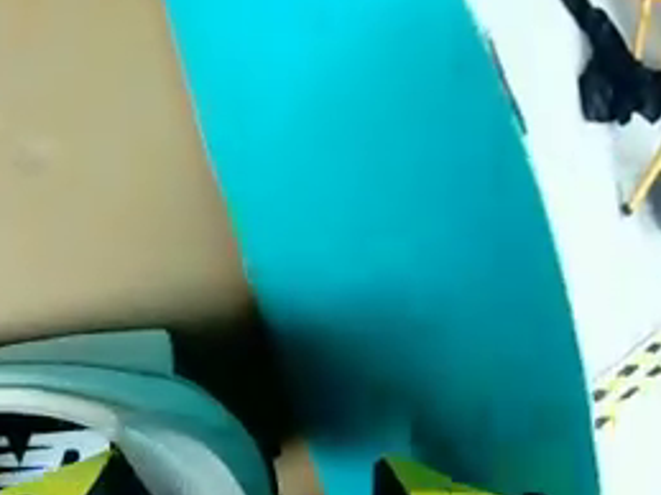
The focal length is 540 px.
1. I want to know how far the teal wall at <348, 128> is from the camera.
Around 12.1 centimeters.
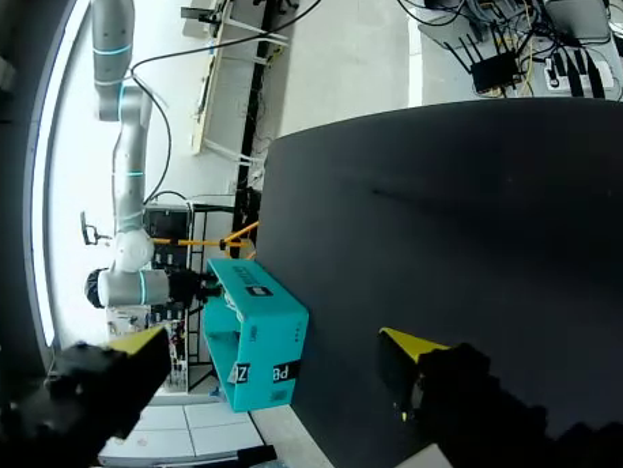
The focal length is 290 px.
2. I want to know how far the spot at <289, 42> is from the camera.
Around 253.4 centimeters.
